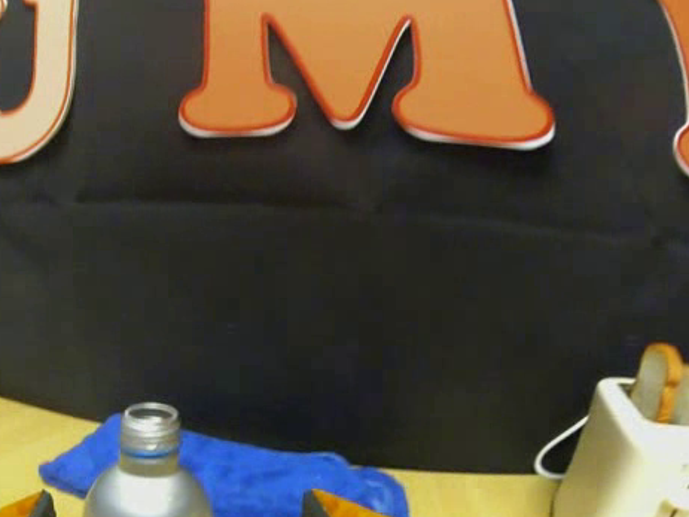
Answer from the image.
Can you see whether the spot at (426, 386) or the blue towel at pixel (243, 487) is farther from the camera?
spot at (426, 386)
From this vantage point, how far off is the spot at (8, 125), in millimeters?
469
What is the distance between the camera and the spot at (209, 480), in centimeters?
35.5
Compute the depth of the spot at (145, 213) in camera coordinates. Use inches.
18.5
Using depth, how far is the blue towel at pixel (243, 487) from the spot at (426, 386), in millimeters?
216
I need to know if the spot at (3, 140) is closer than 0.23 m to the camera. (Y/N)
N
